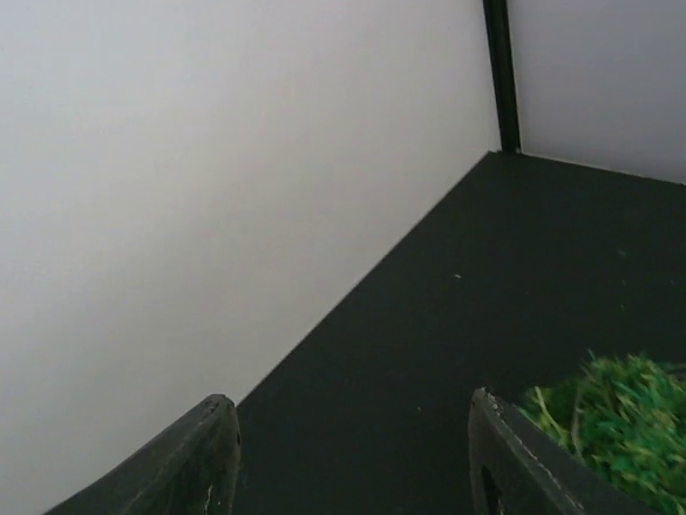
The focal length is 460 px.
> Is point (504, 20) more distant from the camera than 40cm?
yes
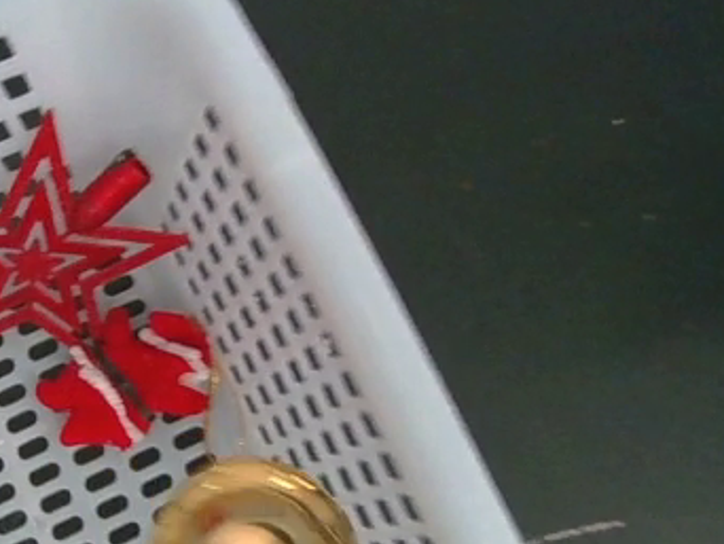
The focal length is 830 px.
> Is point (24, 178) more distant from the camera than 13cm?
yes
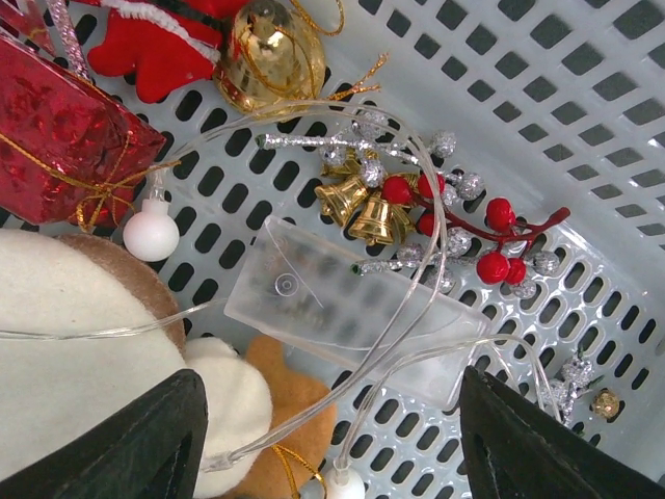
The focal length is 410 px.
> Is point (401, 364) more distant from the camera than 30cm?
no
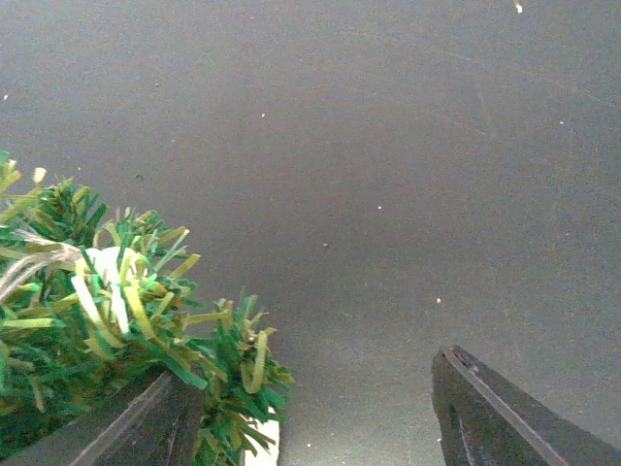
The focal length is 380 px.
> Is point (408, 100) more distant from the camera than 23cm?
yes
